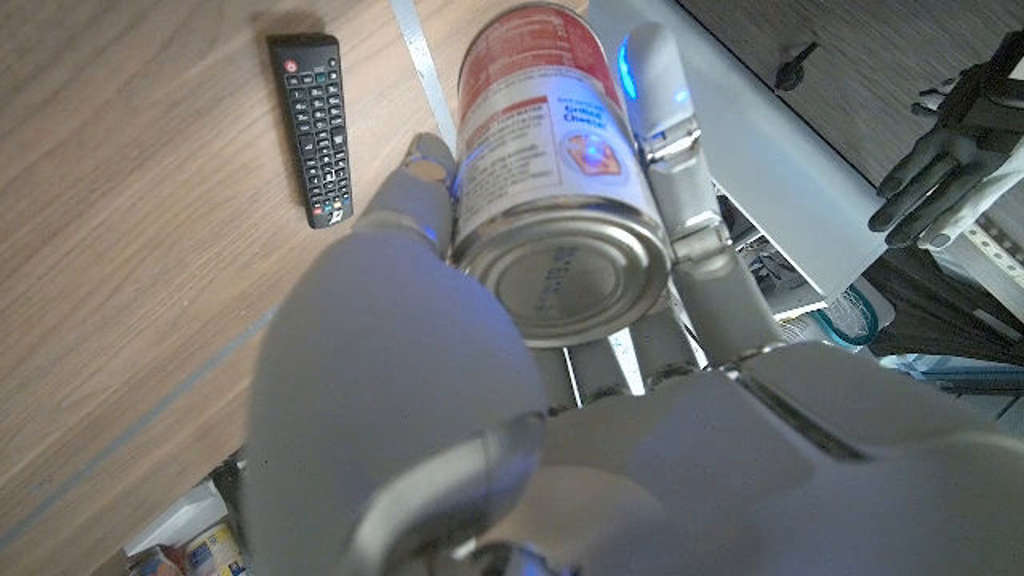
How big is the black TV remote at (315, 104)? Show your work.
Real span ≈ 16.0 cm
Edge pixels: (301, 34), (340, 221)
Apparent span = √((340 - 301)² + (221 - 34)²) = 191 px
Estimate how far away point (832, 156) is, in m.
1.396
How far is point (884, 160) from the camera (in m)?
1.232
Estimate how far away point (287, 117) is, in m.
0.281
